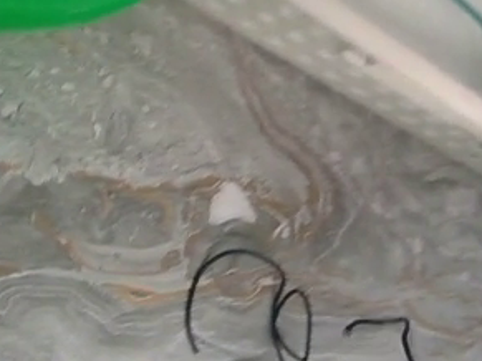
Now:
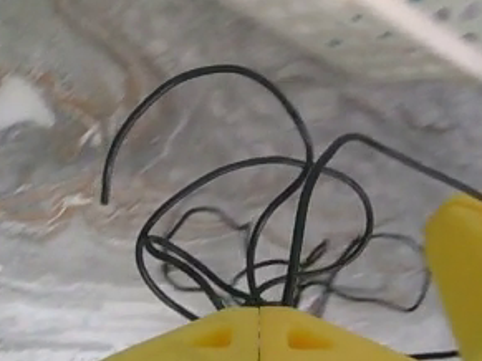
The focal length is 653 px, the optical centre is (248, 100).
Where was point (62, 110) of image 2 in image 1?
[261, 209]
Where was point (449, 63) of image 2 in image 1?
out of view
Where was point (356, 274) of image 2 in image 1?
out of view
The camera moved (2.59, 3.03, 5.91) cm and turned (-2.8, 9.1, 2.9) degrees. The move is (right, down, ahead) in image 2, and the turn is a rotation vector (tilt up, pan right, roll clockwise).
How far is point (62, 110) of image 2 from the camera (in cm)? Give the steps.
In image 1: (261, 209)
Lens distortion: small
Corrected for the turn = (261, 209) rotated by (2.8, -9.1, -2.9) degrees = (162, 179)
Parallax in x = 162 - 62 = 100 px
Pixels from centre = 162 - 248 = -86 px
Depth = (focal length * move right - pixels from centre * move ahead) / parallax = (653 * 2.59 - (-86) * 5.91) / 100 = (1691.27 - (-508.26)) / 100 = 2199.53 / 100 = 22.0 cm
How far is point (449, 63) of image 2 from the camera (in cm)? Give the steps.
In image 1: out of view, so can't triangulate
Depth ≈ 21.8 cm
